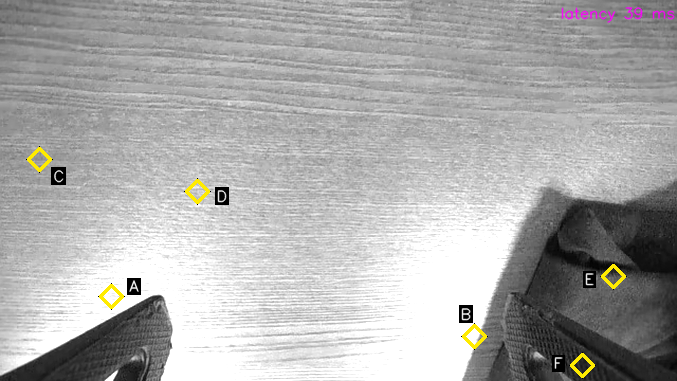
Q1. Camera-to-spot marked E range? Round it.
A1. About 0.22 m

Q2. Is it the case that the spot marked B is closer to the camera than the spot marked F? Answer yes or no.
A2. No

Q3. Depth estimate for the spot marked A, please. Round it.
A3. About 0.22 m

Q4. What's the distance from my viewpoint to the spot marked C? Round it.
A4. About 0.19 m

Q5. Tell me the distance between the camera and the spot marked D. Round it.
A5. About 0.20 m

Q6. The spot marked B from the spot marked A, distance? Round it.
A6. About 0.25 m

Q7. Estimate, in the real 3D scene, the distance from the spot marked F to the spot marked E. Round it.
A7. About 0.21 m

